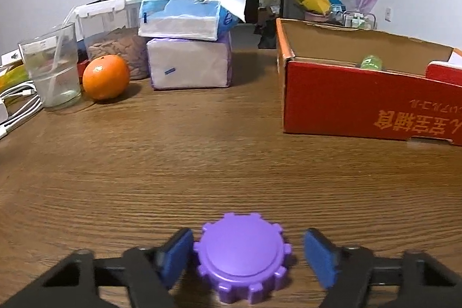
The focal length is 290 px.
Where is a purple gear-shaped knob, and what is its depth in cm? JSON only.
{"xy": [241, 252], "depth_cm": 14.3}
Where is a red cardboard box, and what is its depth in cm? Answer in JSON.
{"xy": [330, 96], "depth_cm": 23.5}
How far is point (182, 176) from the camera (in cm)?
21.9
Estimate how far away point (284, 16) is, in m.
2.696
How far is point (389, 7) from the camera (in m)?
1.473
